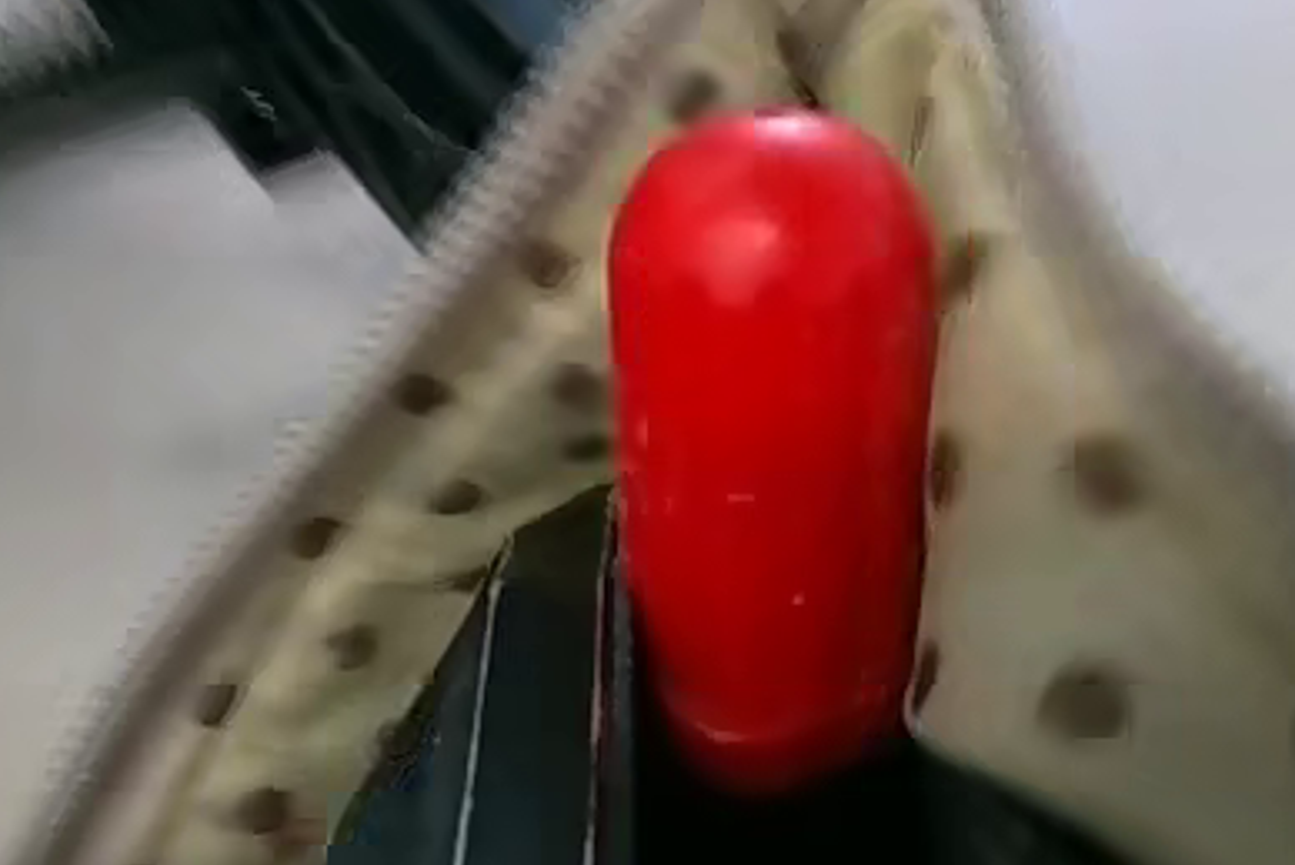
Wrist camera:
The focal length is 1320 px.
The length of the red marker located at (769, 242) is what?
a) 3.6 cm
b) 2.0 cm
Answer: a
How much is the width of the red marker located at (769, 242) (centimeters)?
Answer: 1.5 cm
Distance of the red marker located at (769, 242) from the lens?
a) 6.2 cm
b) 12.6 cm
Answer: a
